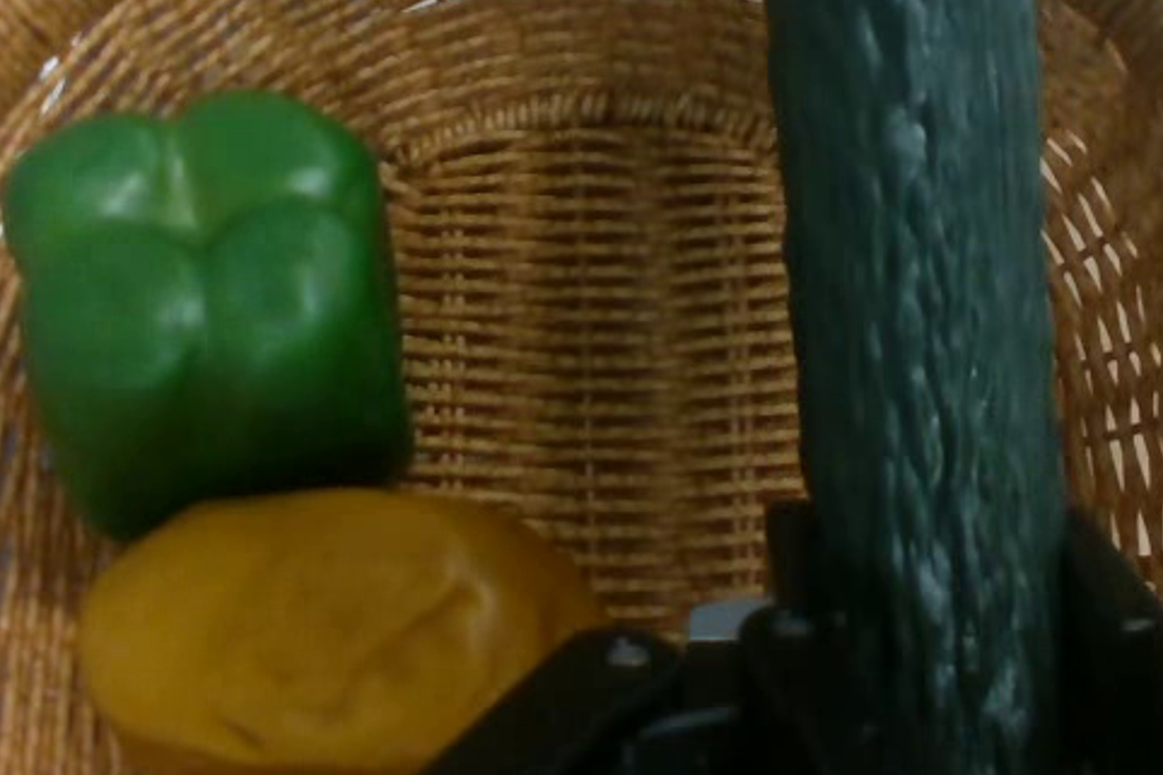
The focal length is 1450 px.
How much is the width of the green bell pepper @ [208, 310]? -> 2.3 inches
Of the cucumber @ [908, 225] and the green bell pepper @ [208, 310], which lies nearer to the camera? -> The cucumber
